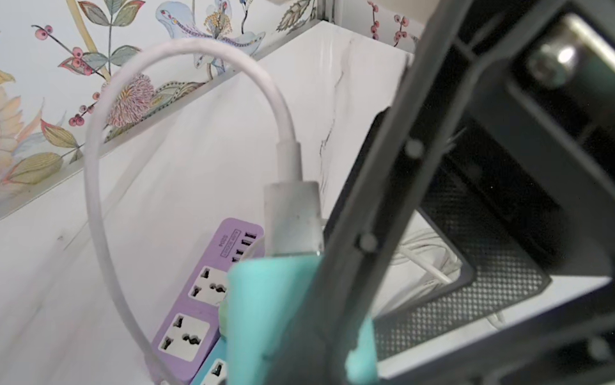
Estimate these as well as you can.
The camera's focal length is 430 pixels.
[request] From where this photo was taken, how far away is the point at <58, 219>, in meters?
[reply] 0.502 m
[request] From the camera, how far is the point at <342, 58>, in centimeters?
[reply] 74.6 cm
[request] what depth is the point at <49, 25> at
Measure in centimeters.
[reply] 49.1 cm
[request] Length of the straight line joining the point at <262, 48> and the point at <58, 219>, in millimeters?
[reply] 458 mm
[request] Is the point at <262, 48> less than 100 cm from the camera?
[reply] Yes
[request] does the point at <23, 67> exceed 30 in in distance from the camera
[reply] No
